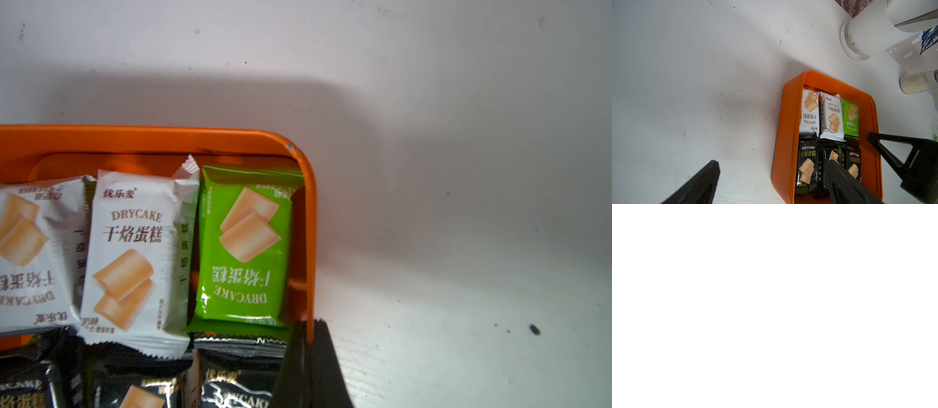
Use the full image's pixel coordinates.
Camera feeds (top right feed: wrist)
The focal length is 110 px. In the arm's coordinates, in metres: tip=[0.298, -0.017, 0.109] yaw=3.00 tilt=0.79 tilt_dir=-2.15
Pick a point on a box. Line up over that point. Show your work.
Box: at (788, 123)
Spot straight below the gripper: (749, 147)
Offset right in the image ~ 0.048 m
Offset up in the image ~ 0.033 m
Image right, in the arm's axes = (cos(yaw), sin(yaw)) = (cos(3.00), sin(3.00)) = (-0.990, 0.141)
Image up, in the arm's axes = (-sin(yaw), cos(yaw)) = (-0.141, -0.990)
Move = offset right * image right + offset up * image up = 0.048 * (-0.990, 0.141) + 0.033 * (-0.141, -0.990) = (-0.052, -0.026) m
Goal = tip + move = (0.298, -0.017) + (-0.052, -0.026) = (0.246, -0.043) m
Length of the move = sqrt((-0.052)**2 + (-0.026)**2) = 0.058 m
Lined up before the move (within 0.02 m)? 0.058 >= 0.02, so no
